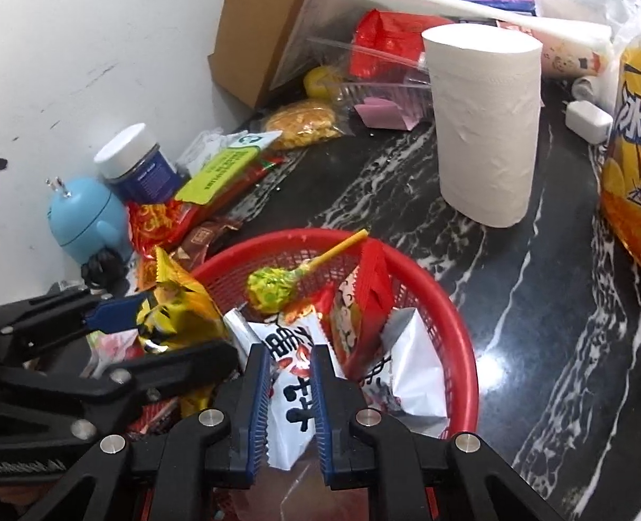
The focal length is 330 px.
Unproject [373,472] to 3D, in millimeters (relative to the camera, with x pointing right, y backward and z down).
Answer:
(14, -64, 49)

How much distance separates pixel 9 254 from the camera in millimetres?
245

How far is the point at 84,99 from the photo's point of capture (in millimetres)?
273

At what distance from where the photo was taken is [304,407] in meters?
0.112

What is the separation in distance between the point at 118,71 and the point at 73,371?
1.144 feet

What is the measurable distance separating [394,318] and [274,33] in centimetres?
33.5

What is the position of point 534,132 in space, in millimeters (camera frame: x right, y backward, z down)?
(134, -158, -79)

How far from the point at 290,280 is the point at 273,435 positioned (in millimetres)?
89

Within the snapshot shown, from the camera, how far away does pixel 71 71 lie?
0.801 feet

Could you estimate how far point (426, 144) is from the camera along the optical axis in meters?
0.296

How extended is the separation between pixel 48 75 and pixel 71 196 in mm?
161

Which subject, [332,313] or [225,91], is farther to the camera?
[225,91]

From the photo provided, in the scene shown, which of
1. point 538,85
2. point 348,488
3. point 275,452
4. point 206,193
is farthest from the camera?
point 206,193

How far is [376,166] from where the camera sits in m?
0.295

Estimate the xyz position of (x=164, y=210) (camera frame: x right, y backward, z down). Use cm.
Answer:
(-16.5, -31.6, -5.5)

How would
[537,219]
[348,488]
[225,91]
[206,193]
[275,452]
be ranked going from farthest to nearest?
[225,91], [206,193], [537,219], [275,452], [348,488]

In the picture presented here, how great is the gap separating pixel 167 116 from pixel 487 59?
392mm

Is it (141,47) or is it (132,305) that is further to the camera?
(141,47)

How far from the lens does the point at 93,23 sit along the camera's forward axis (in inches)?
9.36

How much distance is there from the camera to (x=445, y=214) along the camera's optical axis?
0.235 m

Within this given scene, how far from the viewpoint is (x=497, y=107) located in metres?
0.146

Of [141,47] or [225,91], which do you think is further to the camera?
[225,91]

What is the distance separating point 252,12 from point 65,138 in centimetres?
25.8
